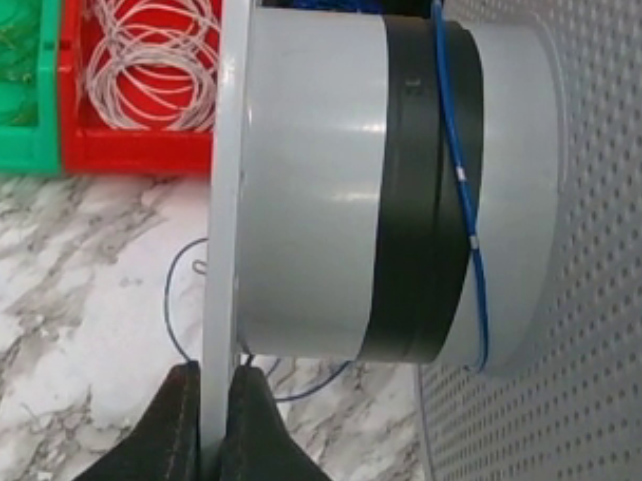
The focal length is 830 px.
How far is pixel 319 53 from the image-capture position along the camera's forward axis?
16.6cm

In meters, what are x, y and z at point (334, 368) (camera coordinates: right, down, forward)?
(0.008, 0.080, 0.516)

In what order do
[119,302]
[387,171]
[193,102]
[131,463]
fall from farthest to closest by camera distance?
1. [193,102]
2. [119,302]
3. [387,171]
4. [131,463]

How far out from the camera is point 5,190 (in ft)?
1.72

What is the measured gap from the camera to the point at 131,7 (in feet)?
1.91

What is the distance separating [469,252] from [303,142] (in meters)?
0.04

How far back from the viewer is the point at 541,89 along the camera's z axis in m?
0.17

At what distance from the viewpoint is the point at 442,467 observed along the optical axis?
0.20 meters

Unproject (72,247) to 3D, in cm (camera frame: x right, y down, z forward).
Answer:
(-15.8, 0.5, 51.7)

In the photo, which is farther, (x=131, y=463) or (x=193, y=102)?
(x=193, y=102)

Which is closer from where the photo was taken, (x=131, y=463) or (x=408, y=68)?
(x=131, y=463)

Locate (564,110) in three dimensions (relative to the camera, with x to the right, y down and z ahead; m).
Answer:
(0.046, -0.024, 0.161)

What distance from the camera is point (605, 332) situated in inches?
5.41

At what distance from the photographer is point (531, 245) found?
6.41 inches

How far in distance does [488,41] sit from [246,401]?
96mm

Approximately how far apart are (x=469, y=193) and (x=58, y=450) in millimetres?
378

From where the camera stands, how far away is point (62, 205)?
52.7 cm

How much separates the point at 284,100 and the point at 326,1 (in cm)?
47.3

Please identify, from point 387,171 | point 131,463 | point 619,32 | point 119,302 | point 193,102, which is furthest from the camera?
point 193,102

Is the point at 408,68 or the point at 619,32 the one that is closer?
the point at 619,32

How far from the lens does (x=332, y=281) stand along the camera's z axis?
16.7 centimetres

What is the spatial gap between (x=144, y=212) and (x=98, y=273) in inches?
2.02
